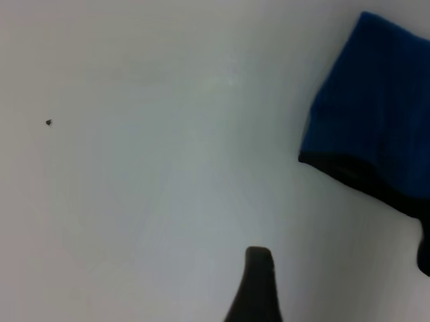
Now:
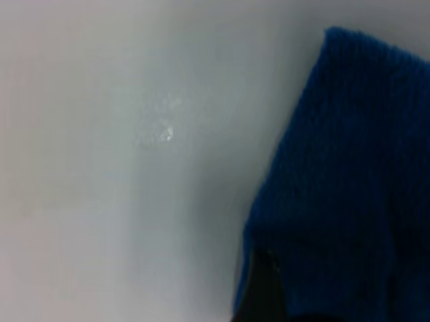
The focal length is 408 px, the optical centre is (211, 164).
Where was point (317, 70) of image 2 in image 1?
[355, 38]
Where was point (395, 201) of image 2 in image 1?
[388, 108]
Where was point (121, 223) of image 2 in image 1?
[243, 110]
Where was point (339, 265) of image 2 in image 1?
[355, 140]
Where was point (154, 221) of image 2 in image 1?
[260, 111]
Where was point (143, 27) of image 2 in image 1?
[270, 10]
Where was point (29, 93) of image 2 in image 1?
[210, 38]
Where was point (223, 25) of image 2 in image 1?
[309, 12]
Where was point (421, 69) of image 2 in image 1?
[407, 41]
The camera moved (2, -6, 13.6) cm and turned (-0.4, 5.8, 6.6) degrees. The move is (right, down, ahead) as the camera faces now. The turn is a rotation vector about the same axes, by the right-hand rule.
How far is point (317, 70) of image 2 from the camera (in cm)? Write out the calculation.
In image 1: (355, 38)
Lens distortion: small
Without the rotation = (355, 38) rotated by (0.4, -5.8, -6.6) degrees = (295, 25)
Shift in y = 25 - 70 = -45 px
Pixels from centre = 25 - 164 = -139 px
Depth = (focal length * move down - pixels from centre * move ahead) / shift = (408 * (-6) - (-139) * 13.6) / (-45) = (-2448 - (-1890.4)) / (-45) = -557.6 / (-45) = 12.4 cm
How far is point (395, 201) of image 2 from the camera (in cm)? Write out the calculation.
In image 1: (388, 108)
Lens distortion: small
Without the rotation = (388, 108) rotated by (0.4, -5.8, -6.6) degrees = (334, 90)
Shift in y = 90 - 201 = -111 px
Pixels from centre = 90 - 164 = -74 px
Depth = (focal length * move down - pixels from centre * move ahead) / shift = (408 * (-6) - (-74) * 13.6) / (-111) = (-2448 - (-1006.4)) / (-111) = -1441.6 / (-111) = 13.0 cm
